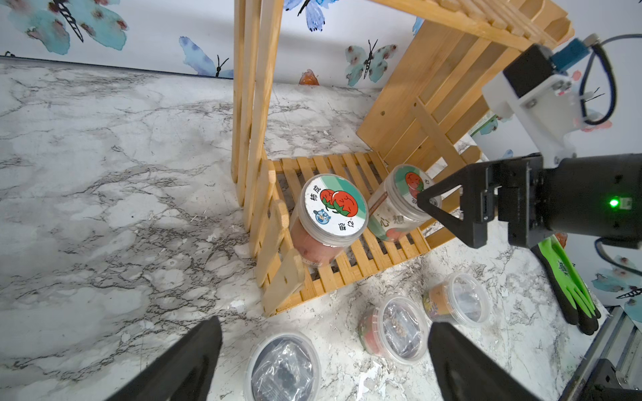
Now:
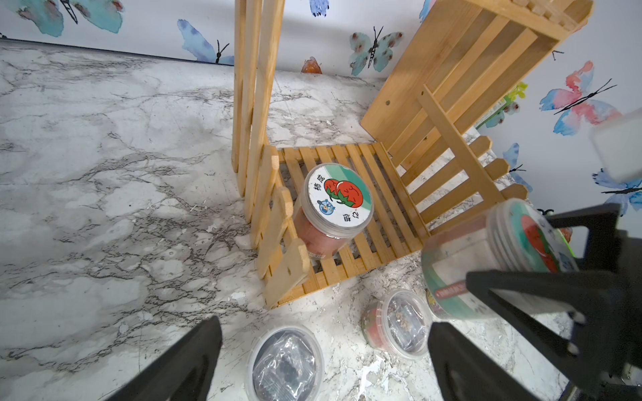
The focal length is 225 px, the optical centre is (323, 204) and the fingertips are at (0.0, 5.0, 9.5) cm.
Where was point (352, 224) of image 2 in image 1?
[347, 233]
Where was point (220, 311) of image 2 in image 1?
[220, 319]
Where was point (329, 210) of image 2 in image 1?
[325, 219]
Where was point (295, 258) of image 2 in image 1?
[291, 267]
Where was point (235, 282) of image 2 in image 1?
[235, 291]
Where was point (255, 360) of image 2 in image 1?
[254, 367]
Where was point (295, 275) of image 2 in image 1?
[291, 284]
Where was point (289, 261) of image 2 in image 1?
[286, 270]
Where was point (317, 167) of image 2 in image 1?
[313, 178]
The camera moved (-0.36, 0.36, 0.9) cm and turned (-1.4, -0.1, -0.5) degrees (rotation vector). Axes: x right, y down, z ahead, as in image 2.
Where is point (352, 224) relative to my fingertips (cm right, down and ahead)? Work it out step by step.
In image 1: (347, 233)
Lens distortion: small
Without the rotation = (347, 233) rotated by (1.4, 0.1, 0.5) degrees = (347, 228)
Parallax in x = 347 − 352 = -5 px, too small to triangulate
Depth by eye ≈ 23.1 cm
Right of the camera ≈ 2.9 cm
Down from the camera ≈ 1.9 cm
From the fingertips = (right, down, depth) − fingertips = (2.9, 1.9, 23.1) − (0.0, 5.0, 9.5) = (2.9, -3.1, 13.6) cm
Between the fingers? no
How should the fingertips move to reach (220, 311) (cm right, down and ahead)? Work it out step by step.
In image 1: (220, 319)
Lens distortion: small
Without the rotation = (220, 319) rotated by (1.4, 0.1, 0.5) degrees = (221, 311)
Parallax in x = 221 − 220 = 1 px, too small to triangulate
Depth by eye ≈ 25.0 cm
Right of the camera ≈ -11.5 cm
Down from the camera ≈ 11.1 cm
From the fingertips = (right, down, depth) − fingertips = (-11.5, 11.1, 25.0) − (0.0, 5.0, 9.5) = (-11.5, 6.1, 15.5) cm
Between the fingers? no
